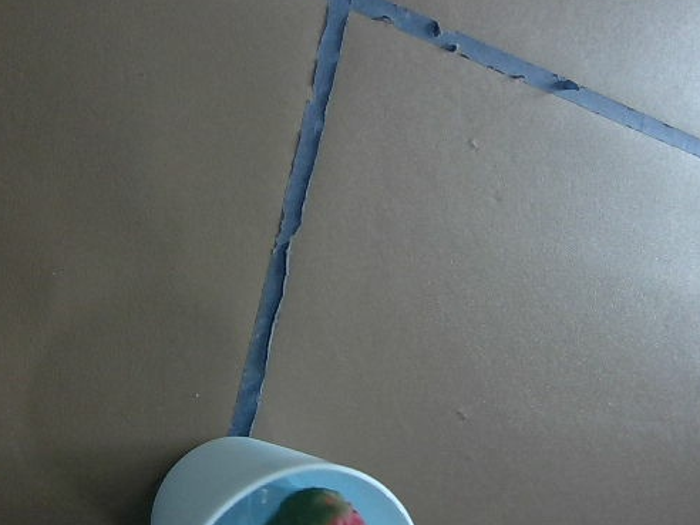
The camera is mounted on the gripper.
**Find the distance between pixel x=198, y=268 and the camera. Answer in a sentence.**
Relative to the camera, pixel x=198, y=268 sits at a depth of 25 centimetres.

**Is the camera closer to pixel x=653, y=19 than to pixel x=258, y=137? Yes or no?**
No.

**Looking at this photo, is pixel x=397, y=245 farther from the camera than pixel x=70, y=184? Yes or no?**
Yes.

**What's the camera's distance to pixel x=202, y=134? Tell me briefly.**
The scene depth at pixel x=202, y=134 is 24 centimetres.

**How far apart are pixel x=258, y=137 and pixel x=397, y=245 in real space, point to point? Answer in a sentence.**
The real-world distance between pixel x=258, y=137 and pixel x=397, y=245 is approximately 8 centimetres.

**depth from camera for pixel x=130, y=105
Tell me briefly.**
Looking through the camera, pixel x=130, y=105 is about 23 centimetres away.

